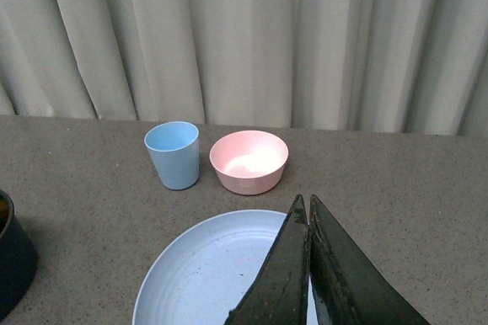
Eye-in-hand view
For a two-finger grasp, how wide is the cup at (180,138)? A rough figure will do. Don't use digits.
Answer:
seven centimetres
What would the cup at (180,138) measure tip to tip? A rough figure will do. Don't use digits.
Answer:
ten centimetres
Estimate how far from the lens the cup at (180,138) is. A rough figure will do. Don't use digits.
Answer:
fifty-three centimetres
